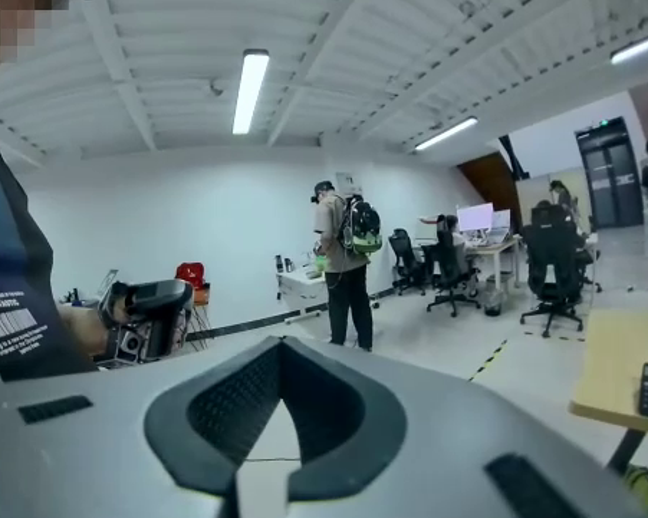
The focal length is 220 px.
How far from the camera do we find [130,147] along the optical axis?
6.602 ft

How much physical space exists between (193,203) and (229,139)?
1110mm

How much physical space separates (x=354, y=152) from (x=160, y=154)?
317.8cm

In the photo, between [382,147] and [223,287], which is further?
[382,147]

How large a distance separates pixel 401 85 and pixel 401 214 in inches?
91.83

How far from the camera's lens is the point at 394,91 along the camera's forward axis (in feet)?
7.86

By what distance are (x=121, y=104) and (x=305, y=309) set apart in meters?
3.59

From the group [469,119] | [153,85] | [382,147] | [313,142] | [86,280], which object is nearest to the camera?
[153,85]

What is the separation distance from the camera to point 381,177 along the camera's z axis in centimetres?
395.5

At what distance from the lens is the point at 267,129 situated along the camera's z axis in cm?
285.0

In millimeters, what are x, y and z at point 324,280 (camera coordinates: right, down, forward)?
(3, 225, 2281)

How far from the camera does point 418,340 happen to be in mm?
2181

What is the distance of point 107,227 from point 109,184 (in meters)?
0.61

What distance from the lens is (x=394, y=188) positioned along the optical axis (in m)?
4.10

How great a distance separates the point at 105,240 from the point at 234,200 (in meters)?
1.89

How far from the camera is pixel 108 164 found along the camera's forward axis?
6.211 ft

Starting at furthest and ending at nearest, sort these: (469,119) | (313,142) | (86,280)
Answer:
1. (313,142)
2. (469,119)
3. (86,280)

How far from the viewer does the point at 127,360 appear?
19.6 cm

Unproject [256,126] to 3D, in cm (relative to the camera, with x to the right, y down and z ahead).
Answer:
(-94.3, -195.1, 273.0)

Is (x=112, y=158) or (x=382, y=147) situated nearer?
(x=112, y=158)

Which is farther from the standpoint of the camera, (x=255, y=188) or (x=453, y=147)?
(x=453, y=147)

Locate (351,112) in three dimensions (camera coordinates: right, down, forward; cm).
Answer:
(48.7, -217.1, 286.7)

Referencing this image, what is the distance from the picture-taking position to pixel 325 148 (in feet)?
11.05
